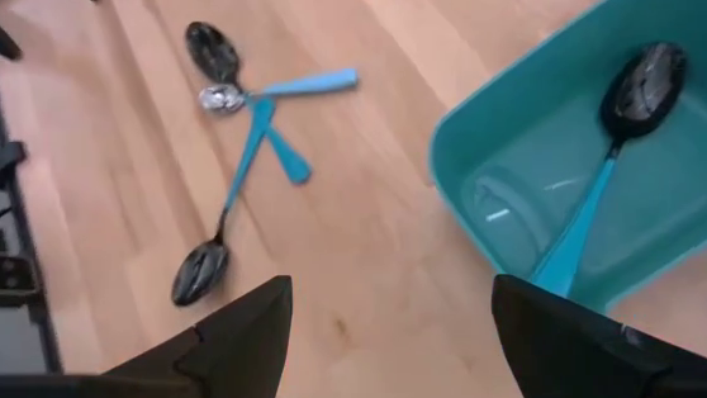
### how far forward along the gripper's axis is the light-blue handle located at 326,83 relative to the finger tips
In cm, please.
29.4 centimeters

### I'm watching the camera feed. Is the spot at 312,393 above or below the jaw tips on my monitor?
below

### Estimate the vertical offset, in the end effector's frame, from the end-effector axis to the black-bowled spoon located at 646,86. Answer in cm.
up by 4.4 centimeters

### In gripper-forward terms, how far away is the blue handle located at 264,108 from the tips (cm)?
30.2 centimeters

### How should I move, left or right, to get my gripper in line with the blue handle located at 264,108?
left

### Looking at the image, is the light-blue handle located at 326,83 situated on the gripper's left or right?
left

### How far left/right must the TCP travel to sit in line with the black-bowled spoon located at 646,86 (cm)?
right by 18.6 centimeters

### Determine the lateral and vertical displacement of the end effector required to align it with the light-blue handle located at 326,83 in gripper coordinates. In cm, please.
left by 3.4 centimeters, up by 4.1 centimeters

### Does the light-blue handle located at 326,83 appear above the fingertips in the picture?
yes

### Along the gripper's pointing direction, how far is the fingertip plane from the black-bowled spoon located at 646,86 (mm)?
191 millimeters

